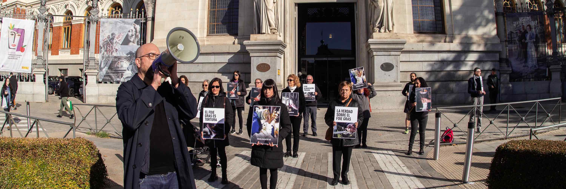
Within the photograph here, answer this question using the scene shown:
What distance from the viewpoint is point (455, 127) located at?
893 centimetres

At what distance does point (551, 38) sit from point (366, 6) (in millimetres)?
11156

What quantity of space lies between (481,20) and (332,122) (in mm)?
15309

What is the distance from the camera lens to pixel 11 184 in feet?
13.7

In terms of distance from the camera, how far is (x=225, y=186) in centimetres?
575

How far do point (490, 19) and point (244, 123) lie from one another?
540 inches

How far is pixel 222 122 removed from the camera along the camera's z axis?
233 inches

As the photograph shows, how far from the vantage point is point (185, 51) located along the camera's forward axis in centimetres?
275

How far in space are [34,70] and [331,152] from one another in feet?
61.5

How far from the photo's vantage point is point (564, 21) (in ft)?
59.7

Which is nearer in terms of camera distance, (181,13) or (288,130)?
(288,130)

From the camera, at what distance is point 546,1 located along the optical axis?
22.7 m

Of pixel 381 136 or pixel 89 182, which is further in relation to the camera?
pixel 381 136

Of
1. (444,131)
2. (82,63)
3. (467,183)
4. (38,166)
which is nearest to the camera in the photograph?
(38,166)

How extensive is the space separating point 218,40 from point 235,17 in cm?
156

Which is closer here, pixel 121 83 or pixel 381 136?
pixel 121 83

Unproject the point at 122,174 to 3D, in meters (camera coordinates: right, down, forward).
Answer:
(-3.07, 1.52, 6.36)

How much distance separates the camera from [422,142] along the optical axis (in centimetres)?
766

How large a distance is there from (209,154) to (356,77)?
4950 millimetres

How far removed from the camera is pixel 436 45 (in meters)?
16.7

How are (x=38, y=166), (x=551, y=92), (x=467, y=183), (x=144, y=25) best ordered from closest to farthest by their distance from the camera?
(x=38, y=166)
(x=467, y=183)
(x=551, y=92)
(x=144, y=25)

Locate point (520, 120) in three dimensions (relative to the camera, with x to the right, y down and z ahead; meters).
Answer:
(6.69, 0.74, 9.41)

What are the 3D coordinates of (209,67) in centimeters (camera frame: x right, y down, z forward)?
(-395, -145, 1786)
